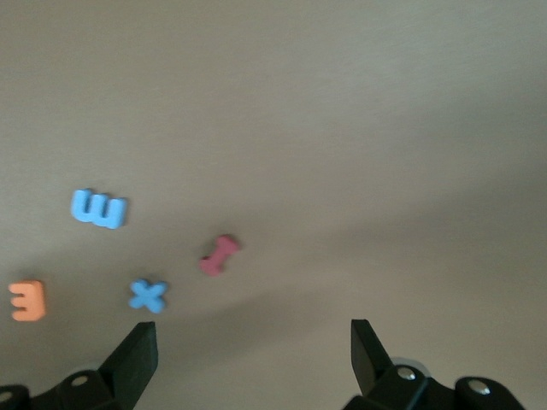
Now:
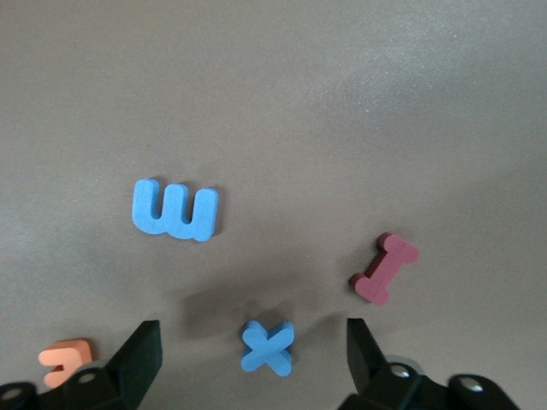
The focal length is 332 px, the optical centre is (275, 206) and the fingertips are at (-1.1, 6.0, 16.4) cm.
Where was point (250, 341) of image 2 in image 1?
[136, 290]
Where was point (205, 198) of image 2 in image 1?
[115, 204]
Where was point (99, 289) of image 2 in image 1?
[50, 251]
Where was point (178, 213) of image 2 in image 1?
[99, 211]
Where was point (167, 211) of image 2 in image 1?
[92, 209]
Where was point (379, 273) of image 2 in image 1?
[213, 258]
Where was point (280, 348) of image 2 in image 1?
[156, 296]
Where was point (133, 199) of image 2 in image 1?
[72, 201]
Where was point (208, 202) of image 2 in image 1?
[117, 206]
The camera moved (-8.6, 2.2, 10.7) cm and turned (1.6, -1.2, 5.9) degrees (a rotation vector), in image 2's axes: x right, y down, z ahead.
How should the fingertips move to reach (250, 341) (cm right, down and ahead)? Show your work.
Same point in image 1: (136, 290)
Lens distortion: small
With the camera's turn undone = (136, 290) rotated by (-1.6, 1.2, -5.9) degrees = (153, 313)
Disparity in x = 153 − 250 = -97 px
Pixels from centre = 153 − 275 = -122 px
Depth = (focal length × move right − pixels from centre × move ahead) ÷ disparity = (332 × (-8.6) − (-122) × 10.7) ÷ (-97) = (-2855.2 − (-1305.4)) ÷ (-97) = -1549.8 ÷ (-97) = 16.0 cm
Right of the camera = (x − centre x) × depth ÷ focal length = (250 − 275) × 16.0 ÷ 332 = -1.2 cm
Down from the camera = (y − centre y) × depth ÷ focal length = (341 − 206) × 16.0 ÷ 332 = 6.5 cm
Offset = (right, down, depth) − fingertips = (-1.2, 6.5, 16.0) − (-1.1, 6.0, 16.4) = (-0.1, 0.5, -0.4) cm
Between the fingers? yes
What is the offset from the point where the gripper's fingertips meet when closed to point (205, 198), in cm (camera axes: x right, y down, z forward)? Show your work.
Same point in image 1: (115, 204)
Lens distortion: small
With the camera's turn undone = (115, 204) rotated by (-1.6, 1.2, -5.9) degrees = (124, 229)
Disparity in x = 124 − 205 = -81 px
Pixels from centre = 124 − 275 = -151 px
Depth = (focal length × move right − pixels from centre × move ahead) ÷ disparity = (332 × (-8.6) − (-151) × 10.7) ÷ (-81) = (-2855.2 − (-1615.7)) ÷ (-81) = -1239.5 ÷ (-81) = 15.3 cm
Right of the camera = (x − centre x) × depth ÷ focal length = (205 − 275) × 15.3 ÷ 332 = -3.2 cm
Down from the camera = (y − centre y) × depth ÷ focal length = (198 − 206) × 15.3 ÷ 332 = -0.4 cm
Offset = (right, down, depth) − fingertips = (-3.2, -0.4, 15.3) − (-1.1, 6.0, 16.4) = (-2.1, -6.4, -1.1) cm
Between the fingers? no
